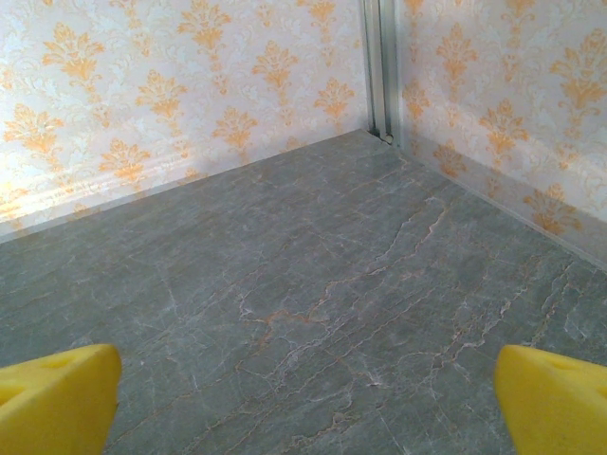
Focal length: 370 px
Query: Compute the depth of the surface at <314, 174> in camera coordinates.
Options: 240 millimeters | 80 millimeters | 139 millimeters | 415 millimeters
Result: 415 millimeters
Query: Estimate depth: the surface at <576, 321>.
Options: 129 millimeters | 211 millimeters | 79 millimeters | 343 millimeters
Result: 211 millimeters
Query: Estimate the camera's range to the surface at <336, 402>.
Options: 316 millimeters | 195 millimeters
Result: 195 millimeters
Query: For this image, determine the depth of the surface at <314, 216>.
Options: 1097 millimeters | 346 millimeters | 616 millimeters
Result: 346 millimeters
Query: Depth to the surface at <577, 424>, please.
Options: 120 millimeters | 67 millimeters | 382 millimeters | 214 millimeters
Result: 67 millimeters
